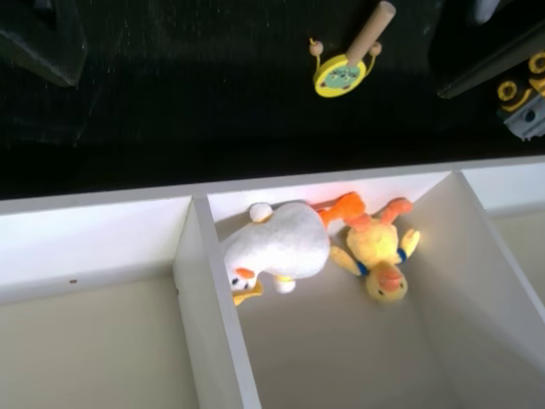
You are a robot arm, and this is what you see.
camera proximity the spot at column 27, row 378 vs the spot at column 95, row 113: spot at column 95, row 113
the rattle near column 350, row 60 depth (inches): 13.1
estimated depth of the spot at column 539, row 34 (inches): 2.7
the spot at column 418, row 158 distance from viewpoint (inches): 24.2
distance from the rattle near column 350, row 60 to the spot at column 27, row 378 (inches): 17.8
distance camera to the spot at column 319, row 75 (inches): 13.5
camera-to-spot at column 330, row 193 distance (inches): 15.5
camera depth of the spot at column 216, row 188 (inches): 12.9
